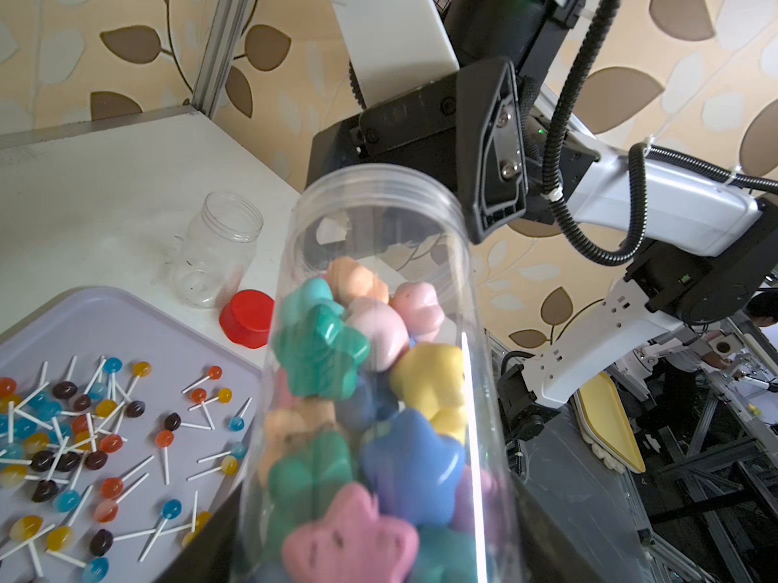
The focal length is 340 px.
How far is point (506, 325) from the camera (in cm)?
84.7
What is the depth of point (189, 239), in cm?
36.8
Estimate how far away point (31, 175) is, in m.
0.392
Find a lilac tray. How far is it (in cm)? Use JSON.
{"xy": [100, 321], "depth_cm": 34.1}
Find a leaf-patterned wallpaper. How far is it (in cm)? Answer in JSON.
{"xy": [10, 67], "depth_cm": 38.6}
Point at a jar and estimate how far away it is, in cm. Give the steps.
Pixel: (216, 253)
Endpoints: (195, 306), (239, 195)
Size in pixels = sqrt((239 - 195)**2 + (306 - 195)**2) = 119 px
Actual size ~ 13.8 cm
Distance from the camera = focal length * actual size / size in pixels = 340 * 13.8 / 119 = 39.4 cm
